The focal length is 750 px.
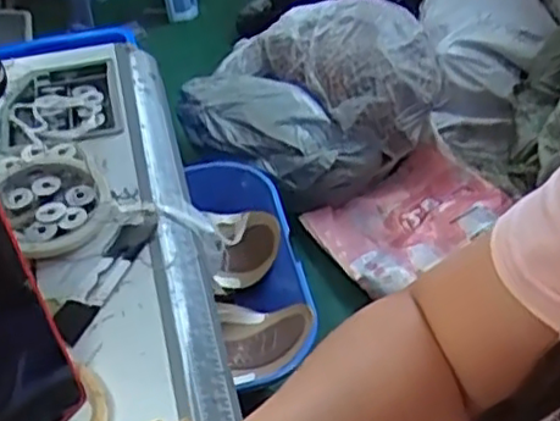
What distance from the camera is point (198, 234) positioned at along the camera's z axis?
58.3cm

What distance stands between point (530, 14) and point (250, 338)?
0.949 metres

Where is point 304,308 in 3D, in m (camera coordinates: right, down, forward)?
(0.042, 0.166, 1.272)

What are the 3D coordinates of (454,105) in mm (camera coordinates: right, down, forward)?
(365, -219, 1553)

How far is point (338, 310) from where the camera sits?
4.362ft

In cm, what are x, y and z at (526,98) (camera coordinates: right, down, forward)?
(50.9, -23.2, 153.0)

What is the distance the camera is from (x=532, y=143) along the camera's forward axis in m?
1.454

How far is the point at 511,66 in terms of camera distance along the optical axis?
5.140ft

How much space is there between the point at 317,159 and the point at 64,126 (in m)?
0.905

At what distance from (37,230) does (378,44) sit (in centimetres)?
109.1

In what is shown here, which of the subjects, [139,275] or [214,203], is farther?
[214,203]

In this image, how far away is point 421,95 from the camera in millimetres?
1514

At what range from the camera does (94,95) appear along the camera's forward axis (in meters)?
0.677

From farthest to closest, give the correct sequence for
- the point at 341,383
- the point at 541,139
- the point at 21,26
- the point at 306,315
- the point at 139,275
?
the point at 21,26 → the point at 541,139 → the point at 306,315 → the point at 139,275 → the point at 341,383

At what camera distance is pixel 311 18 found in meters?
1.620

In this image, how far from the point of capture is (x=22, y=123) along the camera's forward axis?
2.108 feet

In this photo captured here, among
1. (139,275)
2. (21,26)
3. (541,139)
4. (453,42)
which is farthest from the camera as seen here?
(21,26)

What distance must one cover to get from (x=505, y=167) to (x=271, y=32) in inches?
23.23

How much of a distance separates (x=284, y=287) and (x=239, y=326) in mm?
107

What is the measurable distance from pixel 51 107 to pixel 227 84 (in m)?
0.977

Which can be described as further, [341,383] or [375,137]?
[375,137]

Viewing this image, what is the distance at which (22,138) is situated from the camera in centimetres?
62.6

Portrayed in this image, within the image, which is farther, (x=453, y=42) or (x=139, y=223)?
(x=453, y=42)
